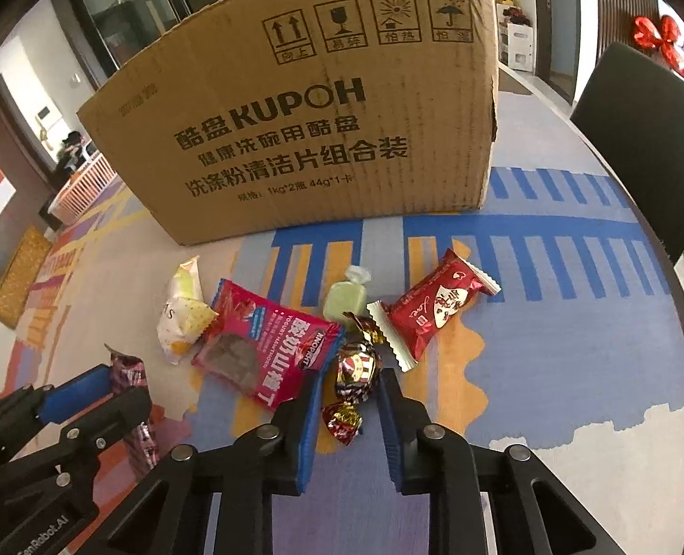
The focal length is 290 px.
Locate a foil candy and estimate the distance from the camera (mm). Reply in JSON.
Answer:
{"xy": [355, 368], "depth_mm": 113}

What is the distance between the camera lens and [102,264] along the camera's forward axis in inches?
10.54

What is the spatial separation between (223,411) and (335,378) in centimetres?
7.2

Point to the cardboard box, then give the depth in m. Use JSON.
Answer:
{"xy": [299, 118], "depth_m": 0.122}

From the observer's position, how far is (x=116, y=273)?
0.793 ft

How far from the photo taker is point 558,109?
233mm

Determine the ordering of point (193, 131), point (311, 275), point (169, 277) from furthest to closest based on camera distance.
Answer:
point (169, 277) > point (311, 275) > point (193, 131)

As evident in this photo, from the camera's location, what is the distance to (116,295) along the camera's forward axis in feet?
0.72

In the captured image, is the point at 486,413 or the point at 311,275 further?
the point at 311,275

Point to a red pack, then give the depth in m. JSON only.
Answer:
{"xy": [432, 307], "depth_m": 0.121}

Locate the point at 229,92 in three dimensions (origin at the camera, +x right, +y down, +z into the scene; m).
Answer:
(-0.053, -0.088, 0.108)

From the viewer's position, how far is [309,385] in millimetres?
103

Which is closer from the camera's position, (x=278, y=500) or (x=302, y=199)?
(x=278, y=500)

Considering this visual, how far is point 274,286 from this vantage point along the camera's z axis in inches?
6.82

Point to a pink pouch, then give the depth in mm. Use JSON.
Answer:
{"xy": [264, 350], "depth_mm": 131}

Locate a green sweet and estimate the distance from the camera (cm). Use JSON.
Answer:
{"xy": [341, 298], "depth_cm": 14.5}

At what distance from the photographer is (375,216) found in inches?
7.16

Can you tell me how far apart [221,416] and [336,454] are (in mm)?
67

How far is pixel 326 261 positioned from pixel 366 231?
0.03 m

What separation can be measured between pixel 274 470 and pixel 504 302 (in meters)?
0.13

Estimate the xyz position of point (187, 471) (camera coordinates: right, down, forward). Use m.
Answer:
(-0.041, 0.049, 0.054)

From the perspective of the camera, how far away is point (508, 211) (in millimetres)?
163
